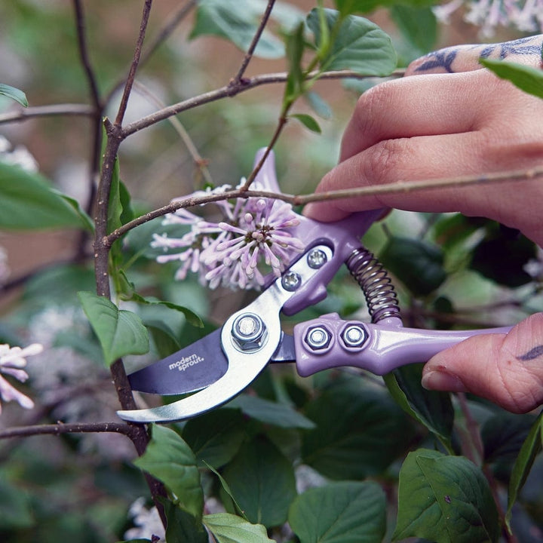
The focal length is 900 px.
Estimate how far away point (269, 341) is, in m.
0.31
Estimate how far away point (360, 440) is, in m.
0.36
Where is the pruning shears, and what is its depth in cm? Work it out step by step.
Location: (308, 339)
Endpoints: (118, 412), (507, 327)
Size in the image = √((507 − 118)² + (412 − 327)²) = 398 px
Real size ≈ 13.5 cm
Depth = focal length × real size / size in the image = 900 × 13.5 / 398 = 30.5 cm
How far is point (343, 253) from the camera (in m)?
0.32
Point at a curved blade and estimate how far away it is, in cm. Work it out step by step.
Location: (233, 373)
Endpoints: (130, 421), (286, 296)
Size in the image = √((286 − 130)² + (421 − 296)²) = 200 px
Real size ≈ 6.6 cm
Depth = focal length × real size / size in the image = 900 × 6.6 / 200 = 29.7 cm
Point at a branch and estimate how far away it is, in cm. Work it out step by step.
Location: (231, 93)
Endpoints: (124, 127), (403, 70)
Size in the image = √((403 − 124)² + (127 − 70)²) = 285 px
Real size ≈ 9.7 cm
Depth = focal length × real size / size in the image = 900 × 9.7 / 285 = 30.6 cm
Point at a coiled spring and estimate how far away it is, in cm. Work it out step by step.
Location: (374, 284)
Endpoints: (356, 249), (389, 317)
Size in the image = √((389 − 356)² + (317 − 249)²) = 76 px
Real size ≈ 2.6 cm
Depth = focal length × real size / size in the image = 900 × 2.6 / 76 = 30.8 cm
